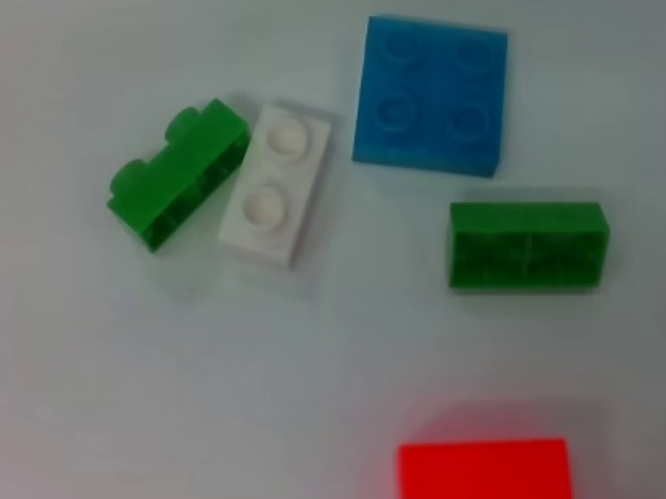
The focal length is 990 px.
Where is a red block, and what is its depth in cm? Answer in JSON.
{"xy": [490, 490], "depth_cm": 18.3}
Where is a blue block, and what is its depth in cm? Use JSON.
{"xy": [433, 92], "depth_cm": 21.4}
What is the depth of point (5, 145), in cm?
21.5
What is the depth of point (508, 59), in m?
0.228
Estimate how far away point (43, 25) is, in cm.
22.5
